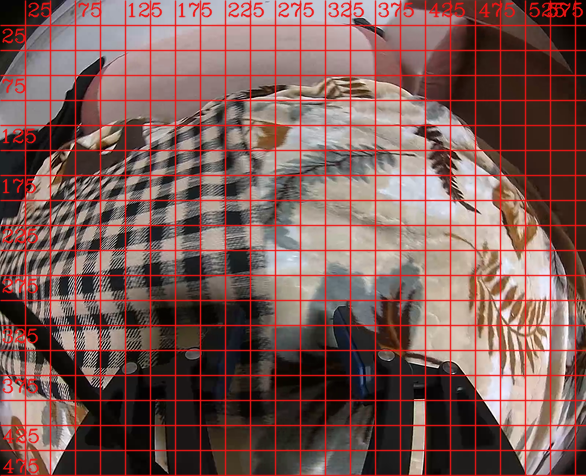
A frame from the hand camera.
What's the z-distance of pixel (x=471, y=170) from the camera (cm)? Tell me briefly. From the lens, pixel (x=471, y=170) is about 23.8 cm away.
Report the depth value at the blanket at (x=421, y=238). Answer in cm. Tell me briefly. The blanket at (x=421, y=238) is at a depth of 16.4 cm.
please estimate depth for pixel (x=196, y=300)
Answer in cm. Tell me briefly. In this image, the depth of pixel (x=196, y=300) is roughly 11.4 cm.
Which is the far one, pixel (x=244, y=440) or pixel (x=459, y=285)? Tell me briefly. Depth comparison of pixel (x=244, y=440) and pixel (x=459, y=285): the farther is pixel (x=459, y=285).
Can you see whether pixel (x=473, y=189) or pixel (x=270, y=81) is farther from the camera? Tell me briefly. From the camera's viewpoint, the farther of pixel (x=473, y=189) and pixel (x=270, y=81) is pixel (x=270, y=81).
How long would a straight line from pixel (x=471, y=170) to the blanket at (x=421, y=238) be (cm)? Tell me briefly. Between pixel (x=471, y=170) and the blanket at (x=421, y=238), the distance is 21.1 cm.
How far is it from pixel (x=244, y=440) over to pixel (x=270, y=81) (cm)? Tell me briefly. Between pixel (x=244, y=440) and pixel (x=270, y=81), the distance is 51.9 cm.
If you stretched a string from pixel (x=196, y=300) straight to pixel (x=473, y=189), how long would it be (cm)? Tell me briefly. Going straight from pixel (x=196, y=300) to pixel (x=473, y=189) covers 34.3 cm.
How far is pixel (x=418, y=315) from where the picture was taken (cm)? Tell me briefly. The range from the camera to pixel (x=418, y=315) is 13.7 cm.
